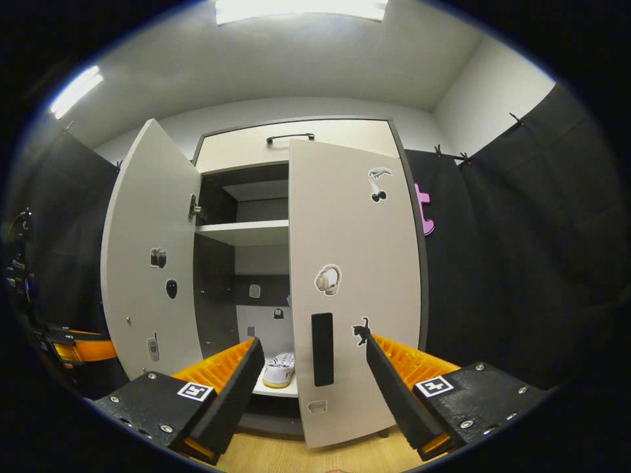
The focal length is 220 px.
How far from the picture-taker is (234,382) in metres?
0.079

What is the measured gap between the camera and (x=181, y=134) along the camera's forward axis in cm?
148.1

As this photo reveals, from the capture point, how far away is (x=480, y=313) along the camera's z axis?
2.162 ft

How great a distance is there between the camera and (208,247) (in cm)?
51.2

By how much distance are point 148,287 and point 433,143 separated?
6.286ft

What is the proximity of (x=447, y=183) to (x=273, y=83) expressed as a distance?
1.656 meters

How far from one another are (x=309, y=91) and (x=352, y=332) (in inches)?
79.96

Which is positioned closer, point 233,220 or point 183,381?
point 183,381

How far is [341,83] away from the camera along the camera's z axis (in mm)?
1344

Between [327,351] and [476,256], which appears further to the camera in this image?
[476,256]

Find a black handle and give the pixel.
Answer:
(291, 136)

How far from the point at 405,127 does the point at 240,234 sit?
1658 millimetres

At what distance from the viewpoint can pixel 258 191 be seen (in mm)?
615

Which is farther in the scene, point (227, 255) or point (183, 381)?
point (227, 255)

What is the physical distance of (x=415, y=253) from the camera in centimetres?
36.9

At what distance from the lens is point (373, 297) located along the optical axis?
0.339 meters

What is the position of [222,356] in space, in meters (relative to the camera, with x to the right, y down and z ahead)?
(-0.058, 0.085, 0.102)

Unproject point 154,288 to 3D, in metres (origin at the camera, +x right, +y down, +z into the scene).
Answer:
(-0.290, 0.103, 0.287)
